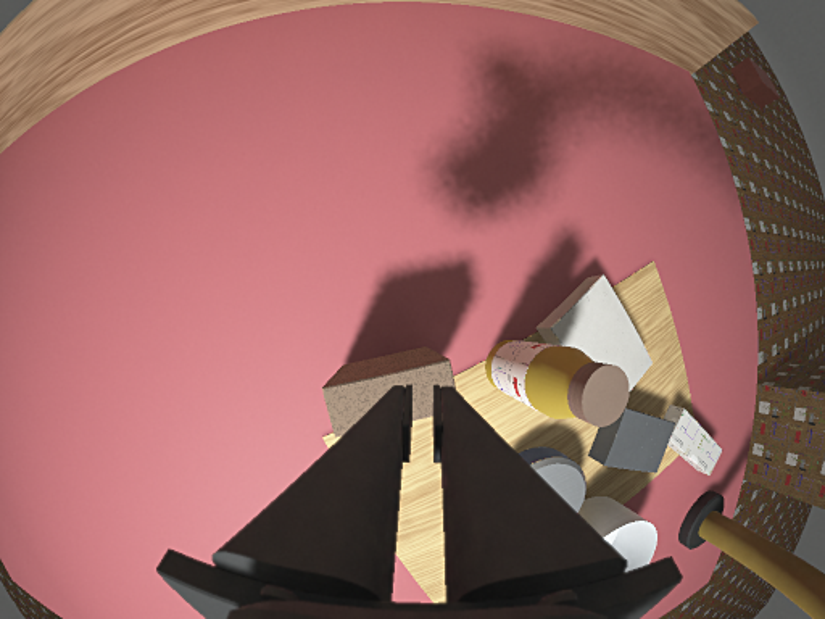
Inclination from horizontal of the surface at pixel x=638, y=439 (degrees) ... 0
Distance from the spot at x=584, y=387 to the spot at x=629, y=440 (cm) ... 18.0
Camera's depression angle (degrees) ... 84
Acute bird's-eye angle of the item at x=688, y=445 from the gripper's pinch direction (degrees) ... 34
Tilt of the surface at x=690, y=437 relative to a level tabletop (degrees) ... 0
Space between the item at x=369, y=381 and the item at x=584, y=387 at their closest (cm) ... 4.3
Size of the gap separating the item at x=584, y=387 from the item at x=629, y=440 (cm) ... 9.2
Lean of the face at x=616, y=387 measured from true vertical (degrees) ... 90
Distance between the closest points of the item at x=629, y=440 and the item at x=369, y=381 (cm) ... 17.0
